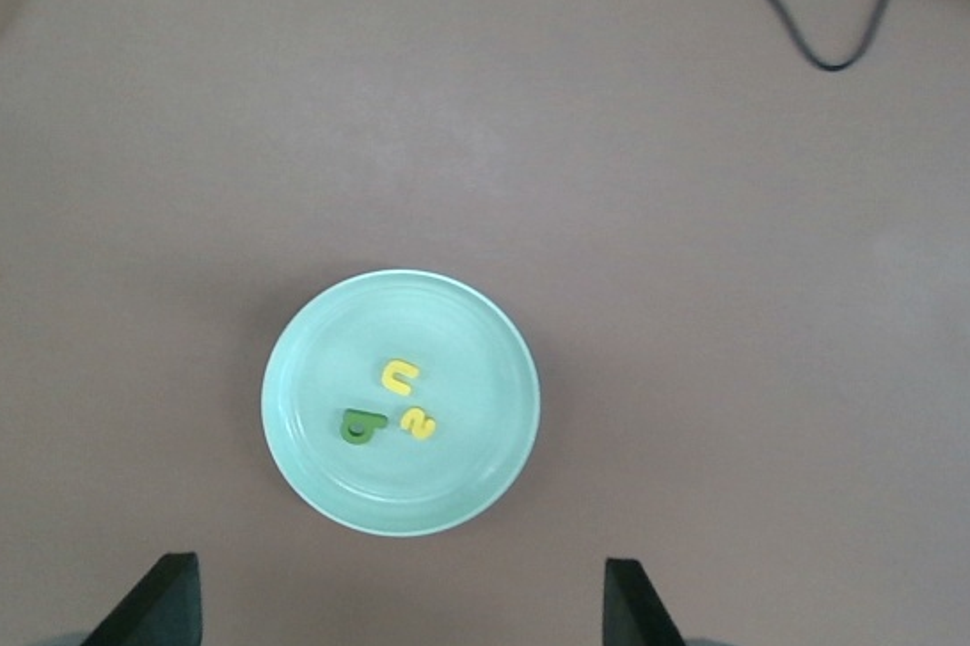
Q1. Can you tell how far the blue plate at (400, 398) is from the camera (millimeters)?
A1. ~514 mm

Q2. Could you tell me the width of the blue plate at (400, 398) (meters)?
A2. ~0.199 m

